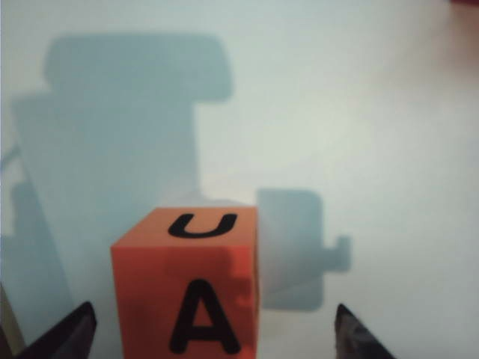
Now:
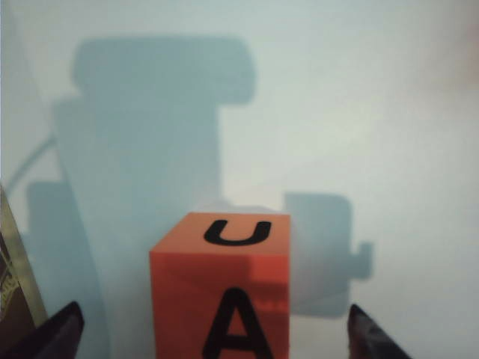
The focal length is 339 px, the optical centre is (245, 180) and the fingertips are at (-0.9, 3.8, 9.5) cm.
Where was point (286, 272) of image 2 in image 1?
[251, 263]
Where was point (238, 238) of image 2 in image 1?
[202, 231]
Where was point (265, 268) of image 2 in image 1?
[229, 258]
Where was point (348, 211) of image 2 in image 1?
[318, 205]
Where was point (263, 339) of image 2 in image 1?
[229, 327]
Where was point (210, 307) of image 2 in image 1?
[175, 299]
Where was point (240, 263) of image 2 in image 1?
[203, 255]
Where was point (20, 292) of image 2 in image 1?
out of view
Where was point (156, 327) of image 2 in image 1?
[120, 322]
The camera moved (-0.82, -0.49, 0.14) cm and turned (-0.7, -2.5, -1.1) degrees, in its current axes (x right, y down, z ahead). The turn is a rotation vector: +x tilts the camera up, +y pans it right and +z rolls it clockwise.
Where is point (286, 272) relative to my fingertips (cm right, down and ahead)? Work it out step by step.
In image 1: (251, 263)
Lens distortion: small
Corrected for the turn = (251, 263) rotated by (0.7, 2.5, 1.1) degrees = (264, 259)
Parallax in x = 264 - 286 = -22 px
Pixels from centre = 264 - 245 = 19 px
Depth = (focal length * move right - pixels from centre * move ahead) / parallax = (339 * (-0.82) - 19 * 0.14) / (-22) = (-277.98 - 2.66) / (-22) = -280.64 / (-22) = 12.8 cm
Right of the camera = (x - centre x) * depth / focal length = (286 - 245) * 12.8 / 339 = 1.5 cm
Down from the camera = (y - centre y) * depth / focal length = (272 - 180) * 12.8 / 339 = 3.5 cm
Offset = (right, down, depth) - fingertips = (1.5, 3.5, 12.8) - (-0.9, 3.8, 9.5) = (2.4, -0.3, 3.3) cm
Would the fingertips close on that exact spot? no
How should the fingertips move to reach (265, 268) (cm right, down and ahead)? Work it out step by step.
In image 1: (229, 258)
Lens distortion: small
Corrected for the turn = (229, 258) rotated by (0.7, 2.5, 1.1) degrees = (242, 253)
Parallax in x = 242 - 265 = -23 px
Pixels from centre = 242 - 245 = -3 px
Depth = (focal length * move right - pixels from centre * move ahead) / parallax = (339 * (-0.82) - (-3) * 0.14) / (-23) = (-277.98 - (-0.42)) / (-23) = -277.56 / (-23) = 12.1 cm
Right of the camera = (x - centre x) * depth / focal length = (265 - 245) * 12.1 / 339 = 0.7 cm
Down from the camera = (y - centre y) * depth / focal length = (268 - 180) * 12.1 / 339 = 3.1 cm
Offset = (right, down, depth) - fingertips = (0.7, 3.1, 12.1) - (-0.9, 3.8, 9.5) = (1.6, -0.7, 2.6) cm
Would the fingertips close on that exact spot? no
